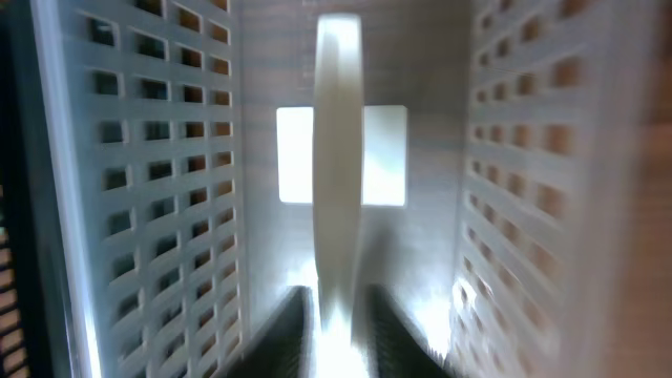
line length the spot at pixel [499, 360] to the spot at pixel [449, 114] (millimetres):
119
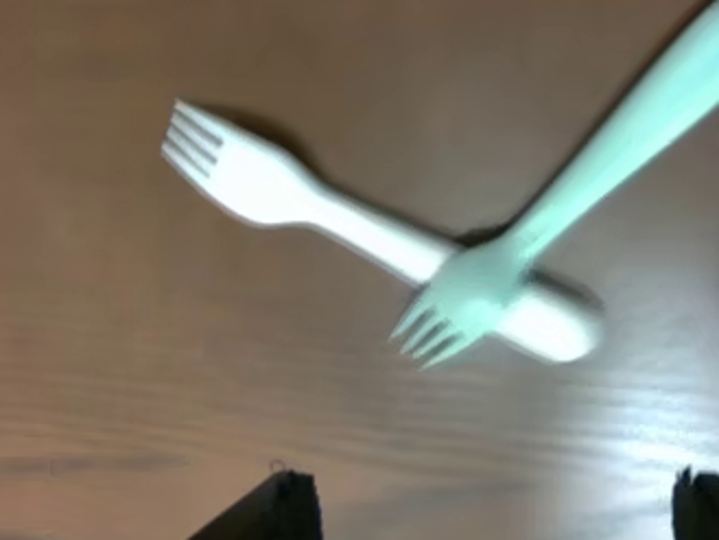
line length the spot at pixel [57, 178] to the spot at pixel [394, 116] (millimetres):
126
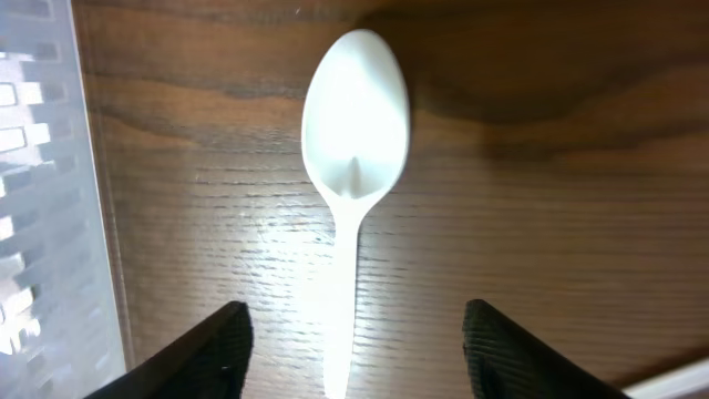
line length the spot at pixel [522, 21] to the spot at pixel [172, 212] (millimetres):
153
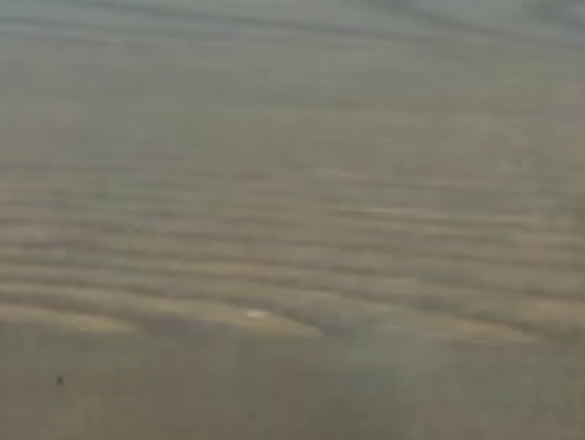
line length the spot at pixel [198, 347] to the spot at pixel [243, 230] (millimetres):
62
